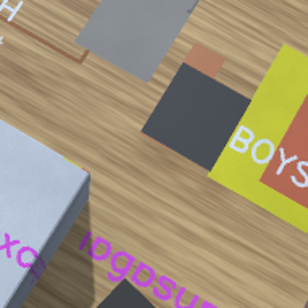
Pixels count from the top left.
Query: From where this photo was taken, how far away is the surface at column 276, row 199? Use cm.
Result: I'd say 31.0 centimetres.
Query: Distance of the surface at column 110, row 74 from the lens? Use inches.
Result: Close to 12.6 inches.
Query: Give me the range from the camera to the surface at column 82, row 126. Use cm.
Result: Roughly 30.9 centimetres from the viewpoint.
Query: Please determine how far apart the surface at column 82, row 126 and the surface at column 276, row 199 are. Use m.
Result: Around 0.106 metres, point to point.
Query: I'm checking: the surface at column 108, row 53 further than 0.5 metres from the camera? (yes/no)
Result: No
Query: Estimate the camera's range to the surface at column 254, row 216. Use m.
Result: Depth: 0.306 metres.
